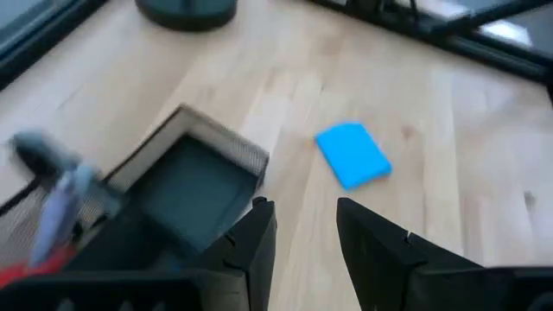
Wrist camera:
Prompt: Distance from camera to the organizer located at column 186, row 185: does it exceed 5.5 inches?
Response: yes

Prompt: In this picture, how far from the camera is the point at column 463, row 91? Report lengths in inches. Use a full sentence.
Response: The camera sees the point at column 463, row 91 at a depth of 17.8 inches.

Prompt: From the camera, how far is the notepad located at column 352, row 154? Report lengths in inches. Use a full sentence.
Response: Looking through the camera, the notepad located at column 352, row 154 is about 13.3 inches away.

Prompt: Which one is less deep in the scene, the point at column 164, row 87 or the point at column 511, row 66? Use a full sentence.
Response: Between the point at column 164, row 87 and the point at column 511, row 66, the one that comes first in depth is the point at column 164, row 87.

